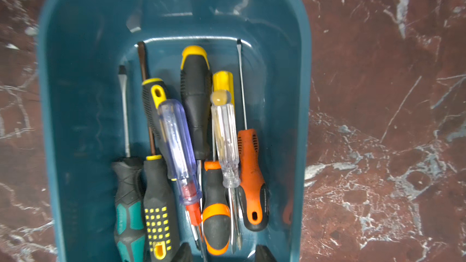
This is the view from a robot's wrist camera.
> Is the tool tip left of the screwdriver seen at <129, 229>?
No
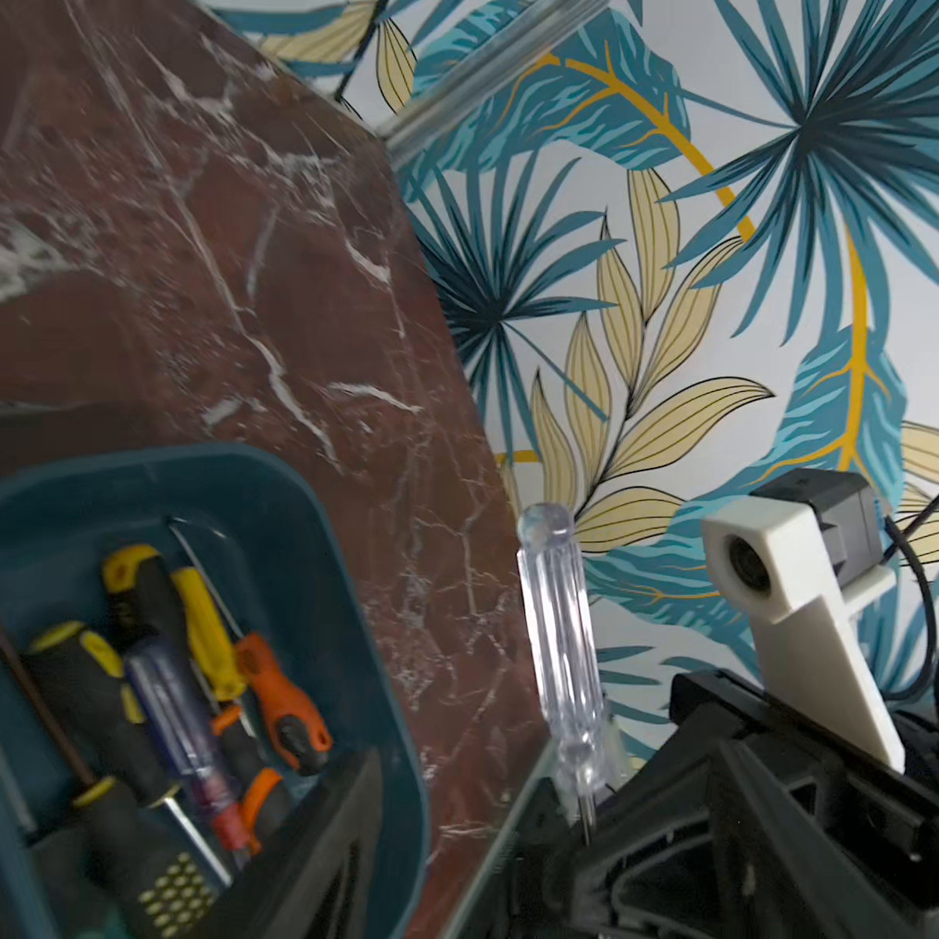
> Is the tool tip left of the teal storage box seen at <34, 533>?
No
